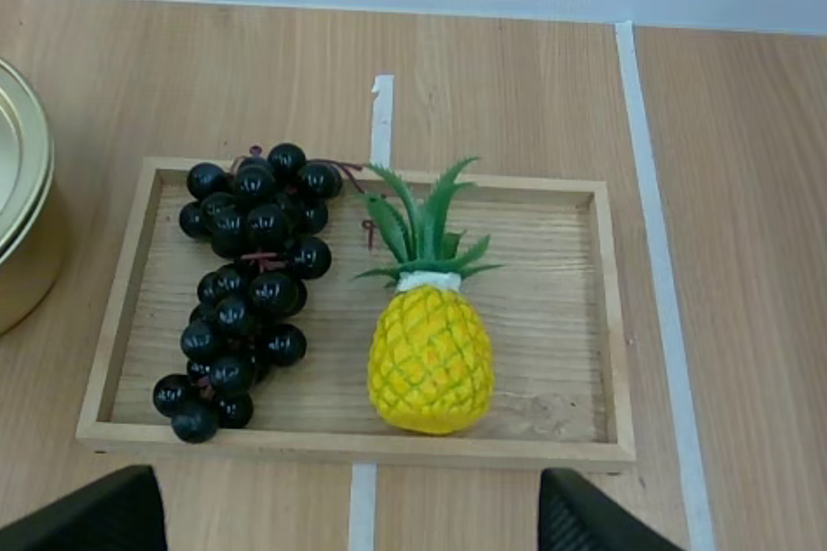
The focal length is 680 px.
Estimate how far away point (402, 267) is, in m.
0.322
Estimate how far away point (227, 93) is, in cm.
42.9
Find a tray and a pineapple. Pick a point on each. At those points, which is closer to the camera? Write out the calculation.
Tray: pixel (548, 307), depth ≈ 36.7 cm
Pineapple: pixel (431, 377), depth ≈ 28.7 cm
Compare the depths: 28.7 < 36.7
Answer: pineapple
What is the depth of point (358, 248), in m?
0.376
